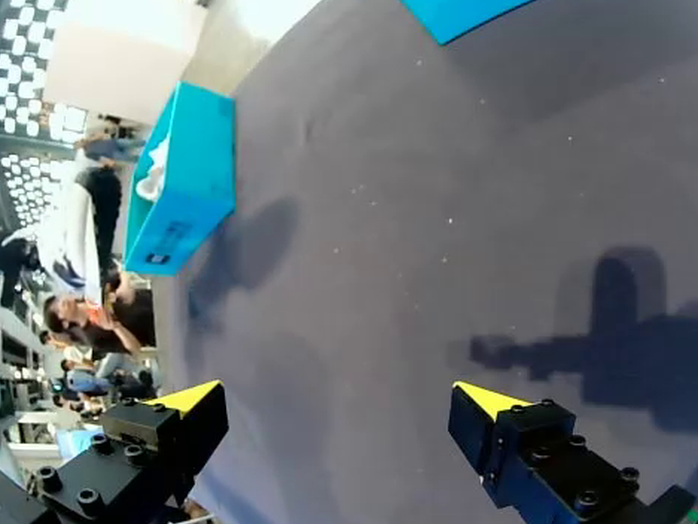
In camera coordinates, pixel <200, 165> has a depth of 19.2 in.
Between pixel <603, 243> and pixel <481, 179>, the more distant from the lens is pixel <481, 179>.
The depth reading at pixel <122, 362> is 109.3 in.
